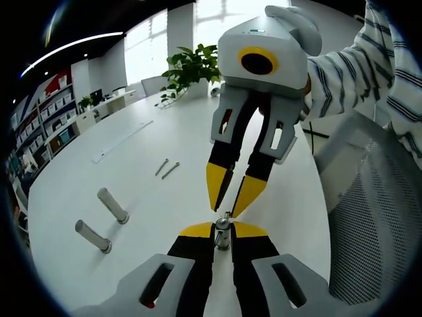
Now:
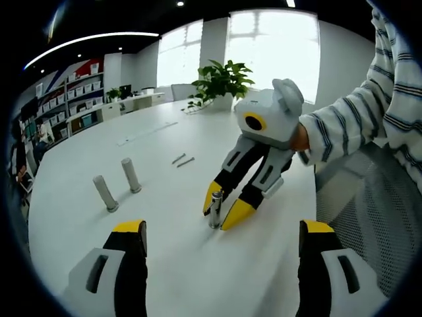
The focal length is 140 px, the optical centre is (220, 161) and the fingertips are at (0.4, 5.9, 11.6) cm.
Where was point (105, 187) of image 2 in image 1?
[88, 229]
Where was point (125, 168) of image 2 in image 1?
[103, 200]
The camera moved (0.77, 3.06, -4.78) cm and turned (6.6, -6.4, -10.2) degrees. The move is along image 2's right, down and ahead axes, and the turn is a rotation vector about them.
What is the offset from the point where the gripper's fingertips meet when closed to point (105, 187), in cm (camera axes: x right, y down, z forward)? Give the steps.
Match in image 1: (88, 229)
Lens distortion: too large to triangulate
Depth by eye ≈ 16.2 cm
Right of the camera ≈ -18.1 cm
Down from the camera ≈ 4.0 cm
Offset = (right, down, depth) - fingertips = (-18.1, 4.0, 16.2) - (0.4, 5.9, 11.6) = (-18.5, -1.9, 4.6) cm
Between the fingers? no
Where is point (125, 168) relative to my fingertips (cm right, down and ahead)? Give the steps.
Match in image 1: (103, 200)
Lens distortion: too large to triangulate
Depth by eye ≈ 19.7 cm
Right of the camera ≈ -16.0 cm
Down from the camera ≈ 1.1 cm
Offset = (right, down, depth) - fingertips = (-16.0, 1.1, 19.7) - (0.4, 5.9, 11.6) = (-16.4, -4.8, 8.1) cm
Between the fingers? no
